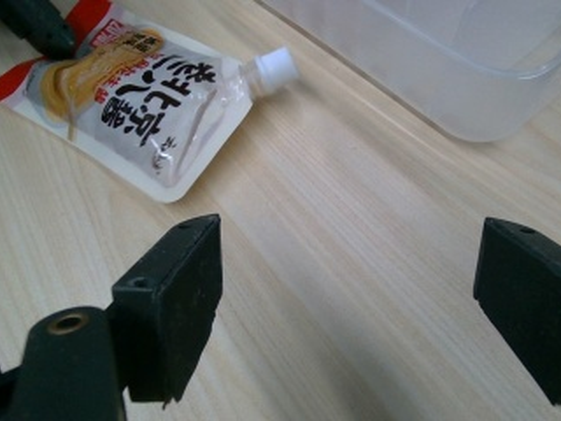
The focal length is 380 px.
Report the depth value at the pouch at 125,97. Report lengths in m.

0.199 m.

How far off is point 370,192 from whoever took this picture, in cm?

17.3 cm.

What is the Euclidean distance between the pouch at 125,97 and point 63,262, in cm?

8.5 cm.

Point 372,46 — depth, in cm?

17.9 cm.

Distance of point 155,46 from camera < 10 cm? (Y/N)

N.

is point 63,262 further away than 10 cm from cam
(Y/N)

Y.

